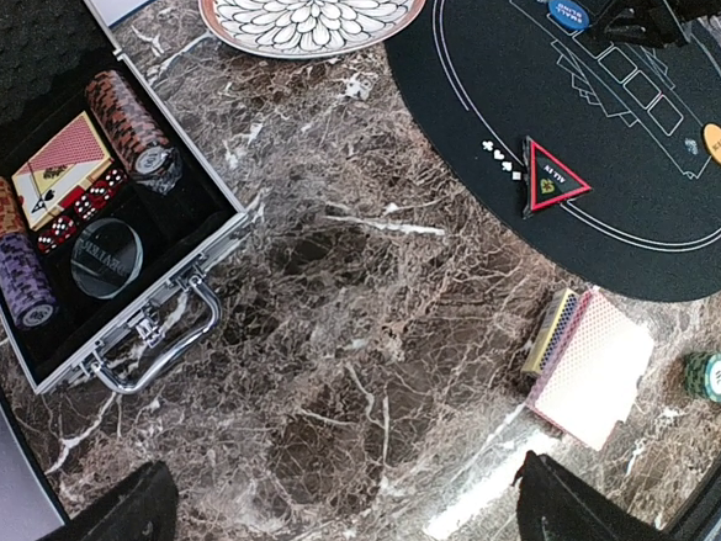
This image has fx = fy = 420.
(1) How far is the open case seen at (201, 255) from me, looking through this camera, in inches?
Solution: The open case seen at (201, 255) sits about 10.3 inches away.
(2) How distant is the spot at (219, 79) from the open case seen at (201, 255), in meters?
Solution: It's about 0.170 meters.
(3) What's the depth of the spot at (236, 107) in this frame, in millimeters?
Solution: Looks like 319 millimeters.
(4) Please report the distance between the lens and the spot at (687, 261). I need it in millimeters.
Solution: The camera is 299 millimeters from the spot at (687, 261).
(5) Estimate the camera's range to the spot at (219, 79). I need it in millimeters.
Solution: It's 326 millimeters away.
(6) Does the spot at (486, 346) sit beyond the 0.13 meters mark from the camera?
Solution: Yes.
